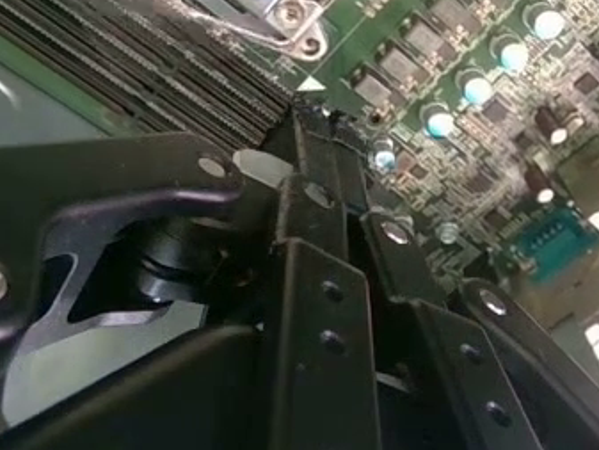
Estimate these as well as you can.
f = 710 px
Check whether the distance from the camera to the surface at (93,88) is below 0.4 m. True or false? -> true
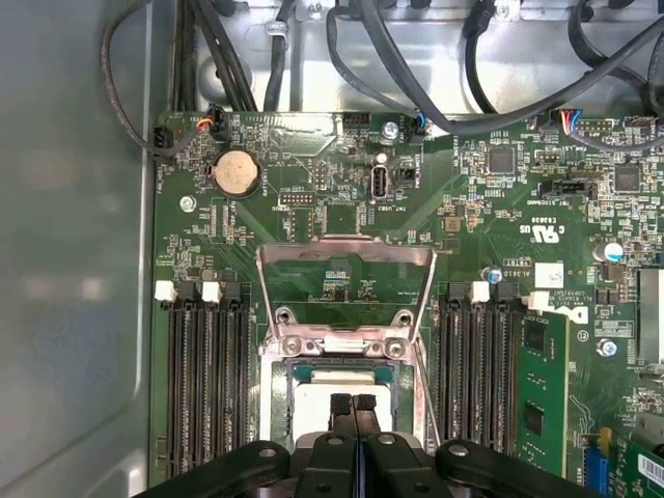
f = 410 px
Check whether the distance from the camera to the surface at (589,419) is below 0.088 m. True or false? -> false
